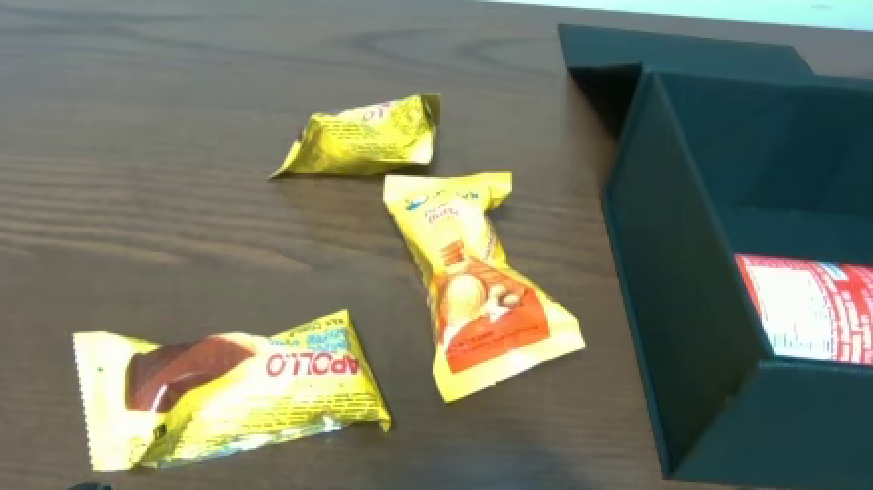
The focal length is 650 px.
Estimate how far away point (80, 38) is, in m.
0.472
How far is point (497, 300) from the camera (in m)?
0.277
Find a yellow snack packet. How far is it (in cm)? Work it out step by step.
Position in the image: (375, 139)
Edge pixels: (289, 154), (437, 126)
Size in pixels = √((437 − 289)² + (154 − 126)²) = 151 px
True size ≈ 8.6 cm
Depth = focal length × true size / size in pixels = 650 × 8.6 / 151 = 37.0 cm
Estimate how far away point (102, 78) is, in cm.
43.4
